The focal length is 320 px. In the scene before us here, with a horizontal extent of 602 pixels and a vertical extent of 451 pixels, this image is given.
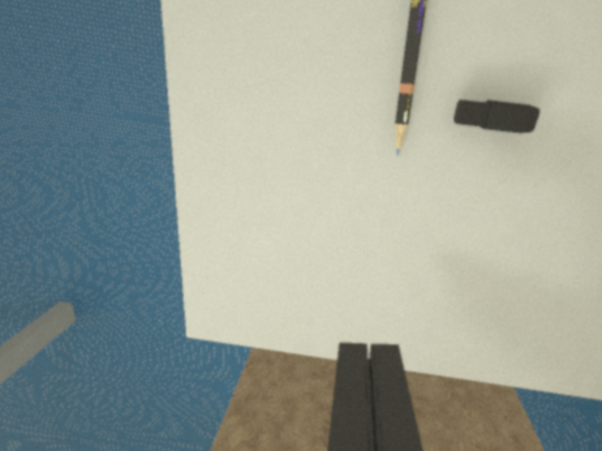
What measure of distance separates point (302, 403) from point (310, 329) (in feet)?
1.14

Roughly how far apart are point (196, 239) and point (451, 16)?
0.23 metres

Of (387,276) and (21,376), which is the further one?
(21,376)

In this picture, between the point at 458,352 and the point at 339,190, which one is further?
the point at 458,352

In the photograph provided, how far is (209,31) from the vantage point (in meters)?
0.20

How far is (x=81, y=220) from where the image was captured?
1.14 metres

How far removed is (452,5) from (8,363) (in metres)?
1.44

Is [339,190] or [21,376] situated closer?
[339,190]

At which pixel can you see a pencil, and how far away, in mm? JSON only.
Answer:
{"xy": [416, 21], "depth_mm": 165}

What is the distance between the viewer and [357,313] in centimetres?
26.5

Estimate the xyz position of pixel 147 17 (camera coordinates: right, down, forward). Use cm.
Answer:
(-35.7, -50.2, 84.1)

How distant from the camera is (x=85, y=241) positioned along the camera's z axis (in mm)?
1174

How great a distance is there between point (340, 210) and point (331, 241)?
1.05 inches

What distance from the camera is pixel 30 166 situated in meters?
1.08

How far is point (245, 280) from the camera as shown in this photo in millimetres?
270

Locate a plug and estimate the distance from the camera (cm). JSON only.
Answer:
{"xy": [497, 115], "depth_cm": 17.0}

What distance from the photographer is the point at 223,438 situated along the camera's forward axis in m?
0.50

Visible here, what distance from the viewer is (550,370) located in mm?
255

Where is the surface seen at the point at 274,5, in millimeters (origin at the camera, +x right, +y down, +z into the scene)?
(-12, -123, 184)
